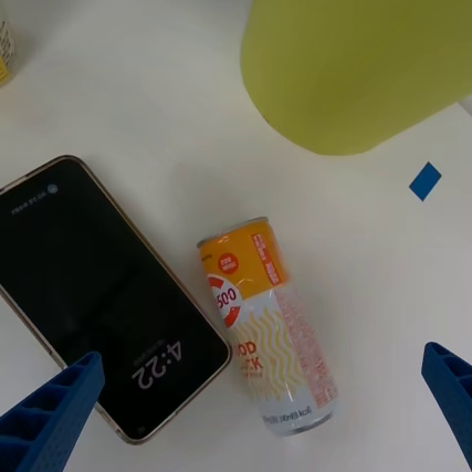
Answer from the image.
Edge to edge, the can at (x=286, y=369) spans 4.7 centimetres.
